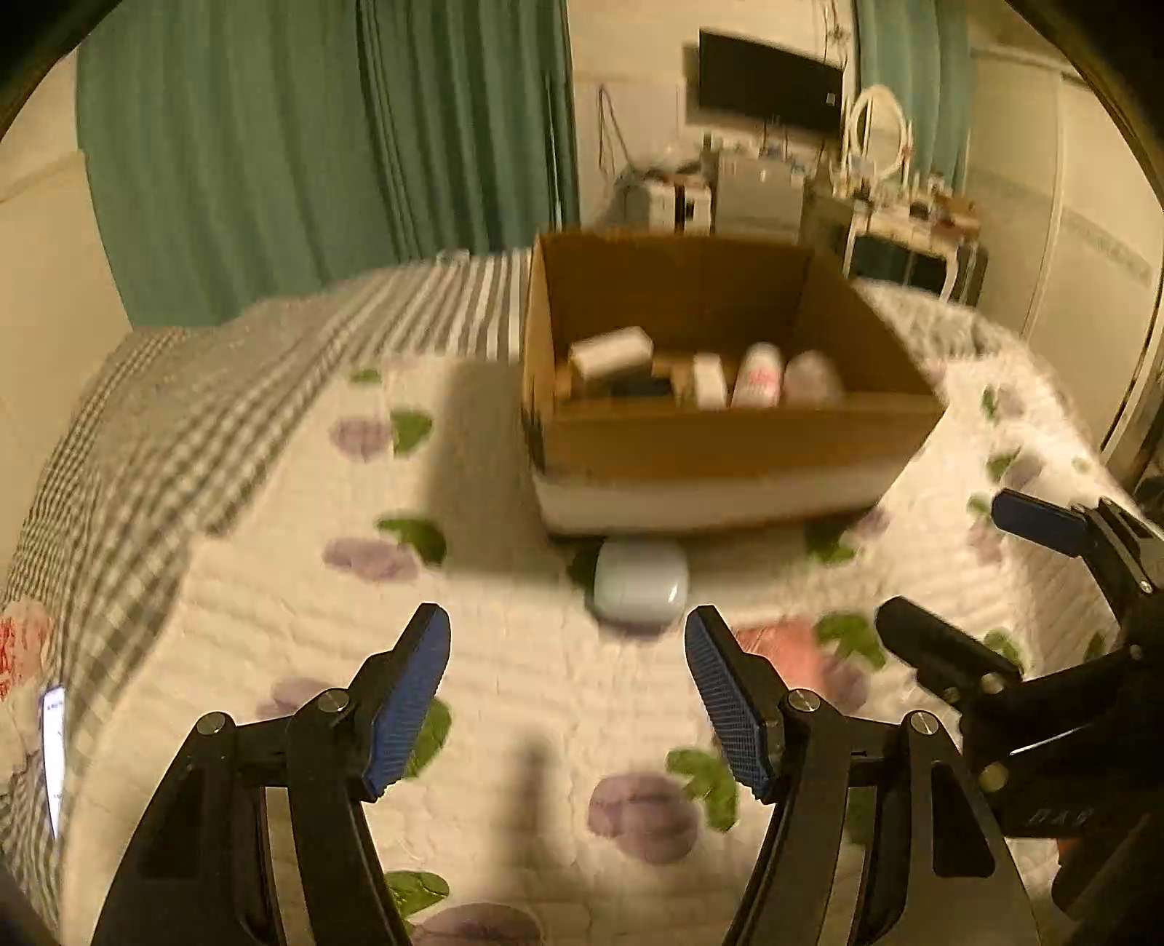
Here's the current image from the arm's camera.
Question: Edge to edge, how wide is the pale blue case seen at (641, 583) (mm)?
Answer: Around 47 mm

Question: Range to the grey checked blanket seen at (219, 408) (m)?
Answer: Around 0.248 m

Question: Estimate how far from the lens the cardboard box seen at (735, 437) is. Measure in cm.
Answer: Around 17.4 cm

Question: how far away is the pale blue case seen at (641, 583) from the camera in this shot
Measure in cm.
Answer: Around 22.0 cm

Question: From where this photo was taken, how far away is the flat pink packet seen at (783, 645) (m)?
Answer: Around 0.210 m

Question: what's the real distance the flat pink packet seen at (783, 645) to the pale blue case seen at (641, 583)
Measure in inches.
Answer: Around 3.4 in

